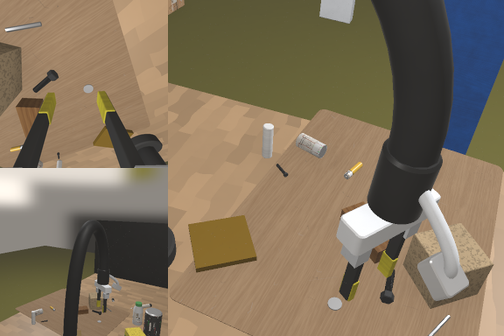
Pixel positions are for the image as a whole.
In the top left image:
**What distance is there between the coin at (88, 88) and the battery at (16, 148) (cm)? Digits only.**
26.2

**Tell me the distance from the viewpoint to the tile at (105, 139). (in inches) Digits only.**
9.8

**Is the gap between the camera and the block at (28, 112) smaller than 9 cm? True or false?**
false

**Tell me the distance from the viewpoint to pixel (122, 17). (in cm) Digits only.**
12.4

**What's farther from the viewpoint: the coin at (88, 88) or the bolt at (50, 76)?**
coin

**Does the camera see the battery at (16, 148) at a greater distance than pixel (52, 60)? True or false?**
true

